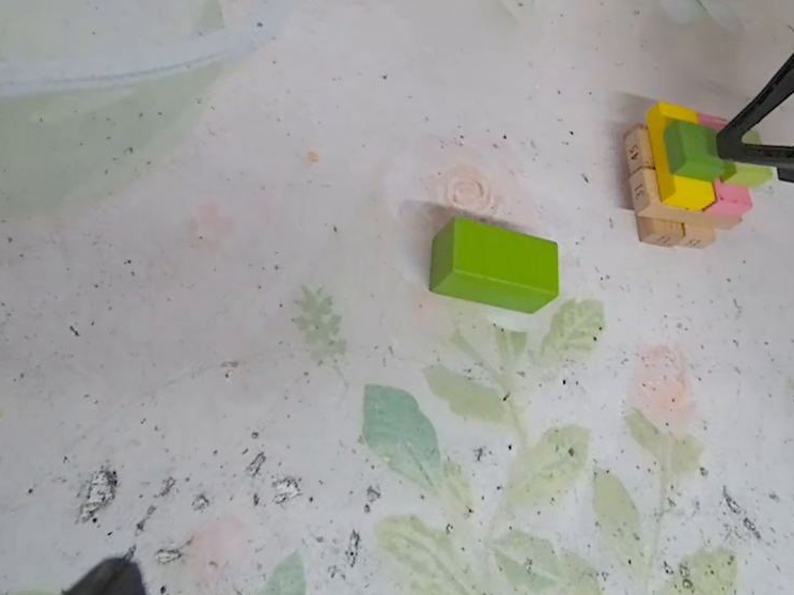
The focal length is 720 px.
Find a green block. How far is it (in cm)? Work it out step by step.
Position in the image: (492, 265)
Opposite edges: (432, 251), (558, 280)
Apparent span = sqrt((558 - 432)^2 + (280 - 251)^2) = 129 px
Actual span ≈ 6.6 cm
Depth = focal length * actual span / apparent span = 720 * 6.6 / 129 = 36.8 cm
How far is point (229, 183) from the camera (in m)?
0.35
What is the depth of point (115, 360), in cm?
29.4
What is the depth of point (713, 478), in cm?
40.2
